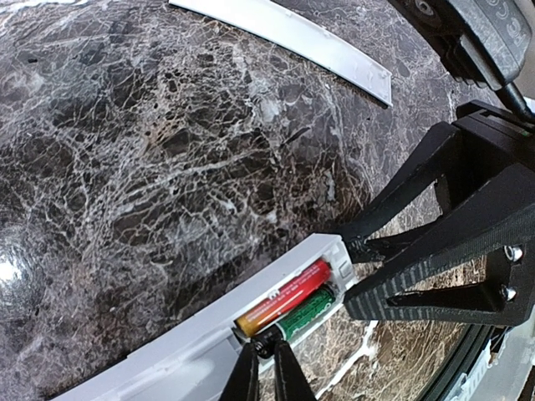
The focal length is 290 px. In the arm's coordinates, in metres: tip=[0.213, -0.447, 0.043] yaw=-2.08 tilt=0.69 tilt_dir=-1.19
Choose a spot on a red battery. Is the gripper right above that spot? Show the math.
Red battery: pixel (296, 290)
Spot straight below the gripper: (237, 330)
Gap right in the picture ≈ 0.016 m
Gap up in the picture ≈ 0.020 m
Picture right, in the arm's axes = (cos(yaw), sin(yaw)) = (cos(-2.08), sin(-2.08)) = (-0.487, -0.873)
Picture up, in the arm's axes = (-sin(yaw), cos(yaw)) = (0.873, -0.487)
Move = gap right × picture right + gap up × picture up = 0.016 × (-0.487, -0.873) + 0.020 × (0.873, -0.487) = (0.010, -0.024) m
Goal = tip + move = (0.213, -0.447) + (0.010, -0.024) = (0.223, -0.471) m
Length of the move = √(0.010² + (-0.024)²) = 0.026 m
Lined up (within 0.02 m)? 0.026 ≥ 0.02, so no
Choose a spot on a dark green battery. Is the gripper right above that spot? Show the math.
Dark green battery: pixel (320, 301)
Spot straight below the gripper: (237, 330)
Gap right in the picture ≈ 0.027 m
Gap up in the picture ≈ 0.015 m
Picture right, in the arm's axes = (cos(yaw), sin(yaw)) = (cos(-2.08), sin(-2.08)) = (-0.487, -0.873)
Picture up, in the arm's axes = (-sin(yaw), cos(yaw)) = (0.873, -0.487)
Move = gap right × picture right + gap up × picture up = 0.027 × (-0.487, -0.873) + 0.015 × (0.873, -0.487) = (0.000, -0.031) m
Goal = tip + move = (0.213, -0.447) + (0.000, -0.031) = (0.213, -0.478) m
Length of the move = √(0.000² + (-0.031)²) = 0.031 m
Lined up (within 0.02 m)? 0.031 ≥ 0.02, so no
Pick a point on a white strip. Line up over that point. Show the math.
White strip: pixel (264, 18)
Spot straight below the gripper: (237, 330)
Gap right in the picture ≈ 0.015 m
Gap up in the picture ≈ 0.156 m
Picture right, in the arm's axes = (cos(yaw), sin(yaw)) = (cos(-2.08), sin(-2.08)) = (-0.487, -0.873)
Picture up, in the arm's axes = (-sin(yaw), cos(yaw)) = (0.873, -0.487)
Move = gap right × picture right + gap up × picture up = 0.015 × (-0.487, -0.873) + 0.156 × (0.873, -0.487) = (0.129, -0.089) m
Goal = tip + move = (0.213, -0.447) + (0.129, -0.089) = (0.342, -0.536) m
Length of the move = √(0.129² + (-0.089)²) = 0.157 m
Lined up already (within 0.02 m)? 0.157 ≥ 0.02, so no
